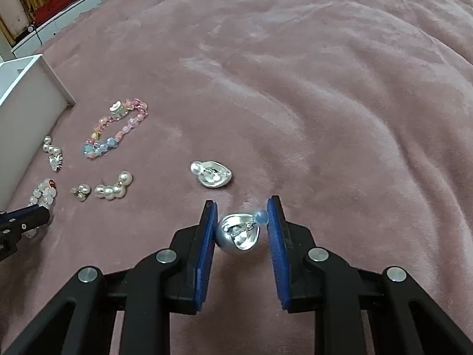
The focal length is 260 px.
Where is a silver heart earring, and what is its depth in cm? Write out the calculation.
Position in the image: (239, 233)
Edges: (239, 212), (243, 251)
Span in pixels = √((243 - 239)² + (251 - 212)²) = 39 px
Real span ≈ 1.7 cm
Distance = focal length × real span / span in pixels = 260 × 1.7 / 39 = 11.3 cm
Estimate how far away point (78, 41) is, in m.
0.473
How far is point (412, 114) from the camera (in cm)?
15.9
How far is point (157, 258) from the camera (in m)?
0.074
